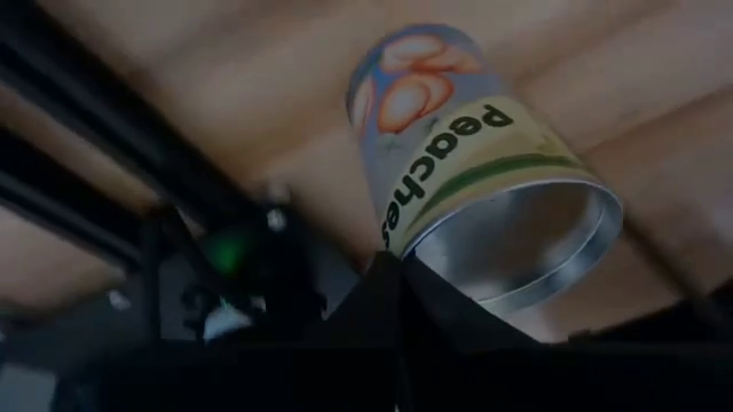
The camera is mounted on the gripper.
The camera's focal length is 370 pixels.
Which of pixel column 616, row 211 and pixel column 314, row 62 is at the greater distance from the camera?
Pixel column 314, row 62

Which is further off, pixel column 223, row 192 or pixel column 367, row 151?
Pixel column 223, row 192

depth from camera for pixel column 546, row 200
Round it.
About 13 cm

In the actual world, pixel column 546, row 267 is how far from pixel column 314, row 62? Round it.
About 12 cm

What's the depth of pixel column 546, row 267 in this frame? Round it.
About 14 cm

Range to pixel column 481, row 334? Round it.
About 6 cm

